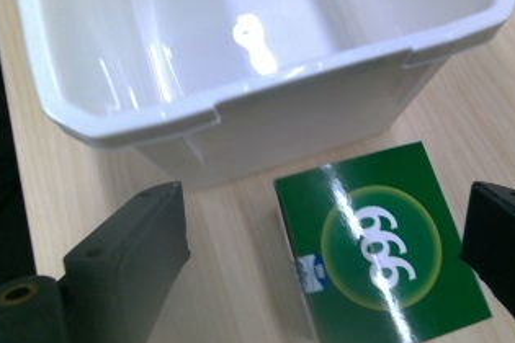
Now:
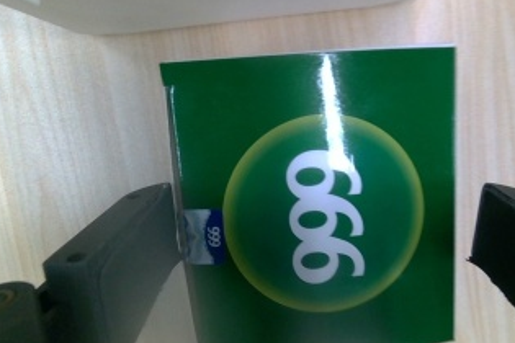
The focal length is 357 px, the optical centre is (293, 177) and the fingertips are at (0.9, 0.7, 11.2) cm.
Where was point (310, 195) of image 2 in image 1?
[369, 233]
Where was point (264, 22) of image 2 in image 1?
[300, 161]
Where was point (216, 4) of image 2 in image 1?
[279, 152]
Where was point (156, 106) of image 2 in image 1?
[238, 230]
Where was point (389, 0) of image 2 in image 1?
[375, 131]
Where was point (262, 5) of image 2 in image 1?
[303, 149]
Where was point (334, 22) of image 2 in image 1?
[345, 152]
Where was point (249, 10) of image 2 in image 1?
[294, 154]
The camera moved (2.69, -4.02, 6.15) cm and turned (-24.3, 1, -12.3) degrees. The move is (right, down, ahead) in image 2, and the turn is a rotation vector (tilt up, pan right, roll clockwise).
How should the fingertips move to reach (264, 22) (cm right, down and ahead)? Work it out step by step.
Match in image 1: (300, 161)
Lens distortion: small
Corrected for the turn = (300, 161) rotated by (24.3, -1, 12.3) degrees = (316, -1)
Disparity in x = 316 - 264 = 52 px
Pixels from centre = 316 - 293 = 23 px
Depth = (focal length × move right - pixels from centre × move ahead) / disparity = (357 × 2.69 - 23 × 6.15) / 52 = (960.33 - 141.45) / 52 = 818.88 / 52 = 15.7 cm
Right of the camera = (x - centre x) × depth / focal length = (264 - 293) × 15.7 / 357 = -1.3 cm
Down from the camera = (y - centre y) × depth / focal length = (22 - 177) × 15.7 / 357 = -6.8 cm
From the fingertips = (right, down, depth) - fingertips = (-1.3, -6.8, 15.7) - (0.9, 0.7, 11.2) = (-2.2, -7.5, 4.5) cm
Between the fingers? no
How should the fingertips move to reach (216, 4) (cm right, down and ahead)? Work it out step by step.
Match in image 1: (279, 152)
Lens distortion: small
Corrected for the turn = (279, 152) rotated by (24.3, -1, 12.3) degrees = (295, -18)
Disparity in x = 295 - 216 = 79 px
Pixels from centre = 295 - 293 = 2 px
Depth = (focal length × move right - pixels from centre × move ahead) / disparity = (357 × 2.69 - 2 × 6.15) / 79 = (960.33 - 12.3) / 79 = 948.03 / 79 = 12.0 cm
Right of the camera = (x - centre x) × depth / focal length = (216 - 293) × 12.0 / 357 = -2.6 cm
Down from the camera = (y - centre y) × depth / focal length = (4 - 177) × 12.0 / 357 = -5.8 cm
From the fingertips = (right, down, depth) - fingertips = (-2.6, -5.8, 12.0) - (0.9, 0.7, 11.2) = (-3.5, -6.5, 0.8) cm
Between the fingers? no
